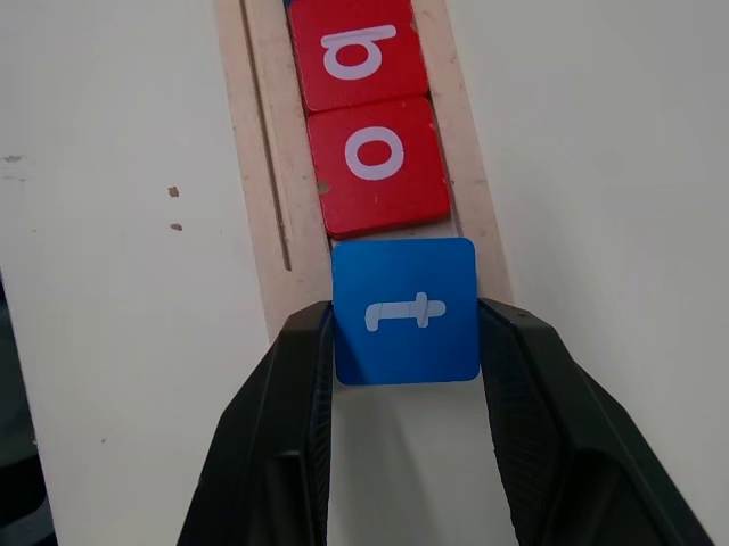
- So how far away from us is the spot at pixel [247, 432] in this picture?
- 6.3 centimetres
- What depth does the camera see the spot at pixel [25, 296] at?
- 12.9 centimetres
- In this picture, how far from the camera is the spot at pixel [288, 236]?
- 12.5 centimetres
